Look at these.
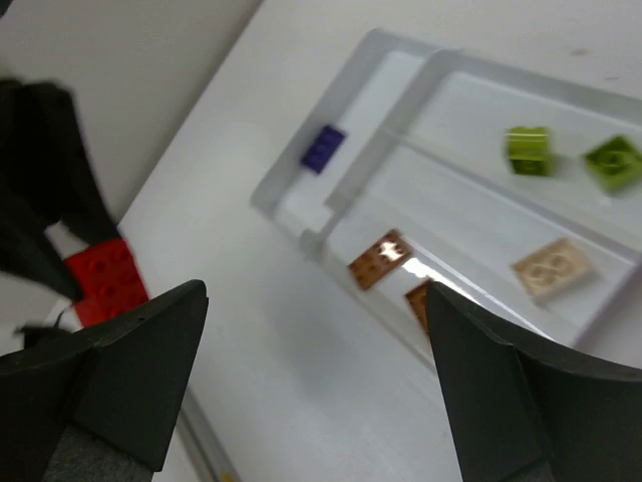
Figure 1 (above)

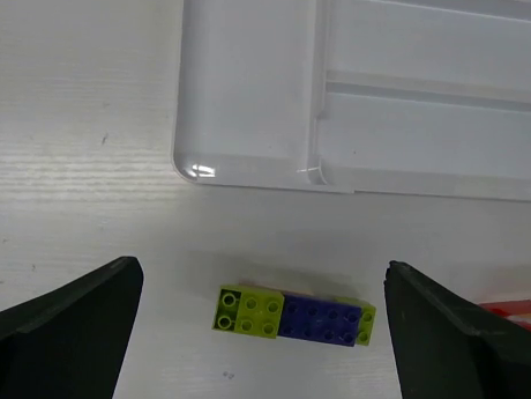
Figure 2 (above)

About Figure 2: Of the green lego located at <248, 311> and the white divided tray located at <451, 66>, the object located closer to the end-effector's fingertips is the green lego.
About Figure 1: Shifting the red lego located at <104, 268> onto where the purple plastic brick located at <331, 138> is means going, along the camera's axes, 13.6 cm to the right, 14.4 cm up and 26.5 cm forward.
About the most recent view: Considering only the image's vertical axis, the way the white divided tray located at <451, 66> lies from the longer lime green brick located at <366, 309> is up.
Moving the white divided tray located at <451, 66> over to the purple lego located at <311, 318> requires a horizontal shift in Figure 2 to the left.
